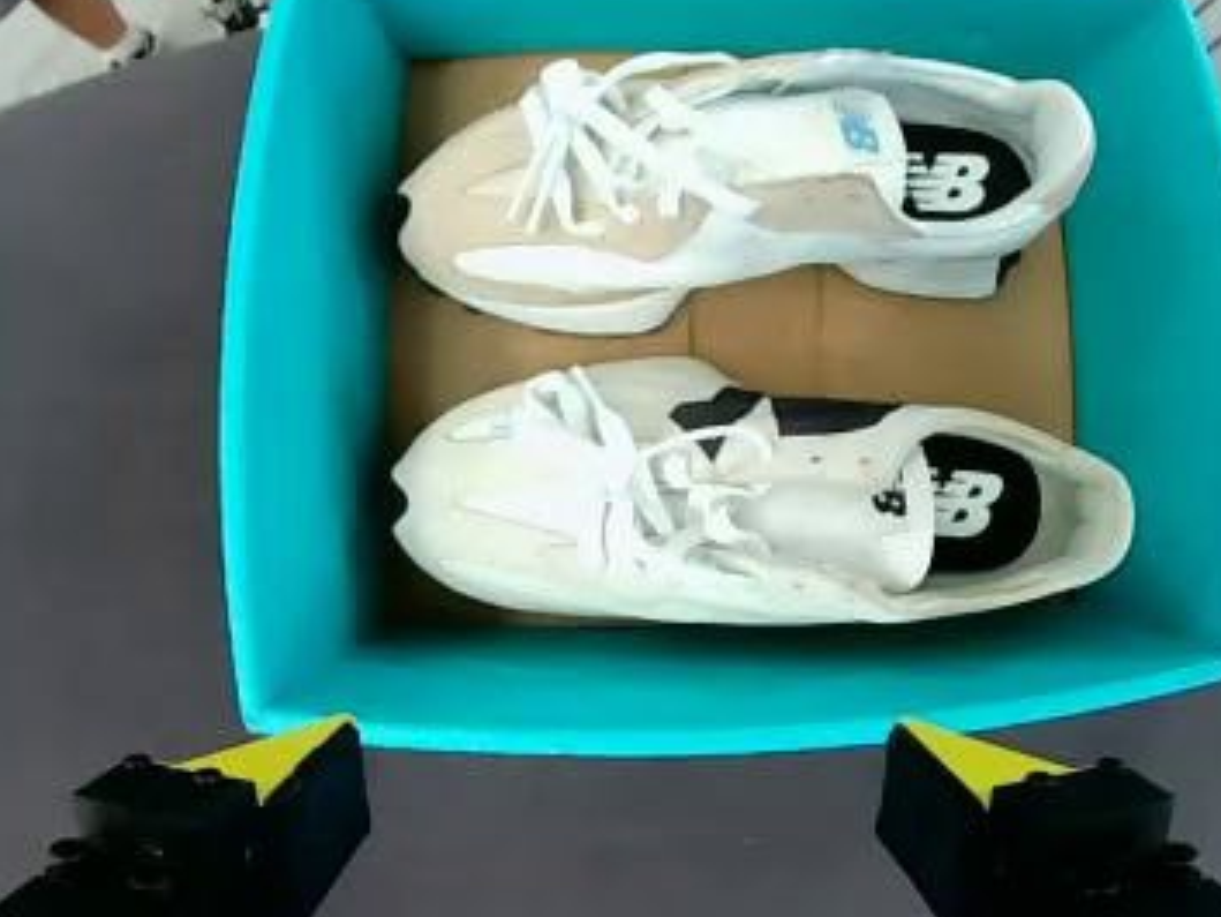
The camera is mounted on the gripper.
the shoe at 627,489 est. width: 0.080 metres
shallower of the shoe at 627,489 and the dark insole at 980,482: the shoe
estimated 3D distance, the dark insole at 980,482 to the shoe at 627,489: 0.160 metres
